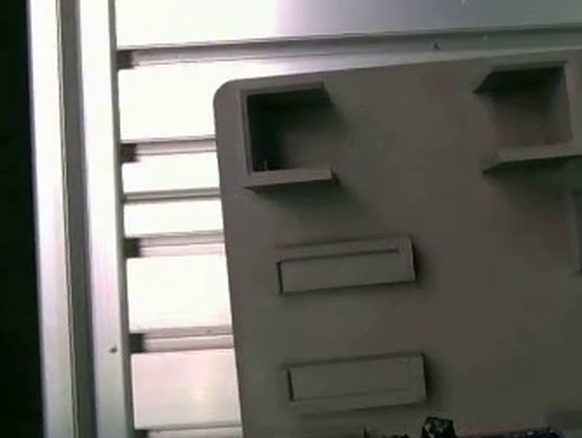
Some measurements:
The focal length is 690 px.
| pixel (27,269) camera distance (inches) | 46.2 |
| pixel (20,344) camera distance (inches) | 46.2 |
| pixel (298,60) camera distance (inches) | 11.5 |
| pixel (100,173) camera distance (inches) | 11.8 |
